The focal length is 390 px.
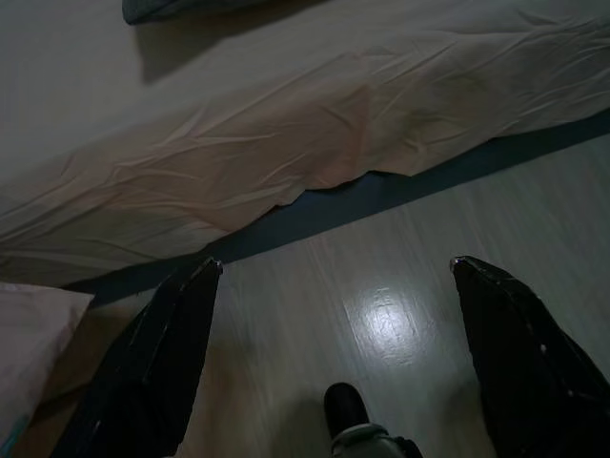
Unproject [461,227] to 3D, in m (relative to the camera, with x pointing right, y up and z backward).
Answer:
(0.303, -0.009, -0.744)

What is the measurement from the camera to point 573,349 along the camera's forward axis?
0.230ft

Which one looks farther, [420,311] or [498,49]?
[420,311]

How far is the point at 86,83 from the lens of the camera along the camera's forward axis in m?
0.374

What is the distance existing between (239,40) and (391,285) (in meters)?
0.509

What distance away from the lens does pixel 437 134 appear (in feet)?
1.597

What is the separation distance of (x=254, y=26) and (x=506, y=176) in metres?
0.615

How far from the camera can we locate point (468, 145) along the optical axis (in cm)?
53.2

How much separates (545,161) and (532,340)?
84.7cm

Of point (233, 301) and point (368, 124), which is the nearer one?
point (368, 124)

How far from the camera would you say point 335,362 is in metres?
0.686

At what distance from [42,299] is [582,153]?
94.2 cm

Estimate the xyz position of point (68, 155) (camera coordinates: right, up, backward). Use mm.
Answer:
(-223, 64, -361)

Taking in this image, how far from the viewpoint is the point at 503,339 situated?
0.082 metres

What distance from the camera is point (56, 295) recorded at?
1.168 feet

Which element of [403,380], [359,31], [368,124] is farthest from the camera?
[403,380]

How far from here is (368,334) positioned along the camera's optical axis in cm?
69.7
